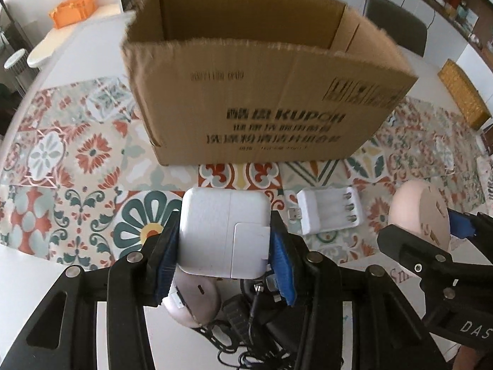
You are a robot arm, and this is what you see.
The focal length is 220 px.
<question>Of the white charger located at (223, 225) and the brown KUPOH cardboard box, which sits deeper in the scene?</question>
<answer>the brown KUPOH cardboard box</answer>
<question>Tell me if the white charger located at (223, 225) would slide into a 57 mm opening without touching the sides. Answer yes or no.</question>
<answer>yes</answer>
